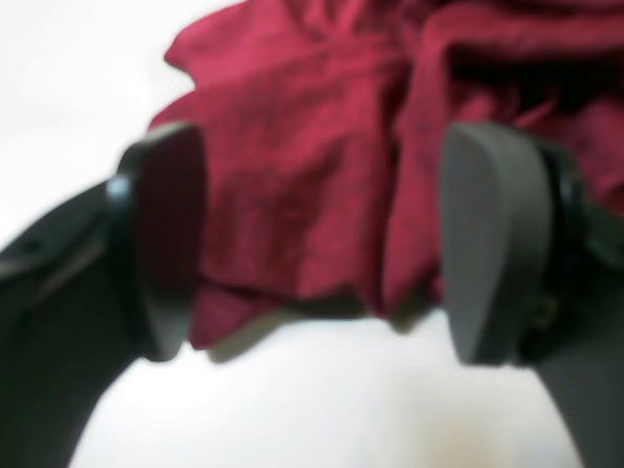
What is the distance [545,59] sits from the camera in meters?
0.208

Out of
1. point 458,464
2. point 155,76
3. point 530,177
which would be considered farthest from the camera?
point 155,76

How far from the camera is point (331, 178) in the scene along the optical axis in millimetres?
198

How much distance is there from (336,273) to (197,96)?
0.080m

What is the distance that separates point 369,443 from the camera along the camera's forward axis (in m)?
0.183

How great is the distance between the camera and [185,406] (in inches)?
7.64

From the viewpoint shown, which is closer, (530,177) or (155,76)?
(530,177)

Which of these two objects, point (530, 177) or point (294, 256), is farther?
point (294, 256)

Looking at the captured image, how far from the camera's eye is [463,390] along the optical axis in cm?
18.6

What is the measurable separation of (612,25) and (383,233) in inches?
4.70

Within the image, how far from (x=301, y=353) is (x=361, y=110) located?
8.7 cm

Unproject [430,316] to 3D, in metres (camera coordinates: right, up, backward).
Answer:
(0.041, -0.028, -0.197)

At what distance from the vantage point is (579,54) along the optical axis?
0.205 m

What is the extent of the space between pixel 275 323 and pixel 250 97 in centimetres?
8.0

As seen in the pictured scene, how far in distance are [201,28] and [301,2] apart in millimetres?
44

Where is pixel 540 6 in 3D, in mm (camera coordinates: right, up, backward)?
(91, 90, -217)

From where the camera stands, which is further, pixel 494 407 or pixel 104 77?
pixel 104 77

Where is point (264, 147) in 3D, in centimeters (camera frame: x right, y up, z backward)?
(-1.6, 3.1, -19.9)

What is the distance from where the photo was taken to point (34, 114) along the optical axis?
0.822ft

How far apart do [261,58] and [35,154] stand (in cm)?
10.4

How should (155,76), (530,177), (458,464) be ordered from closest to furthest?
(530,177) < (458,464) < (155,76)

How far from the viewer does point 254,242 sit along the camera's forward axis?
19.2 cm

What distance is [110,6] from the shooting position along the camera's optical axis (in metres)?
0.275
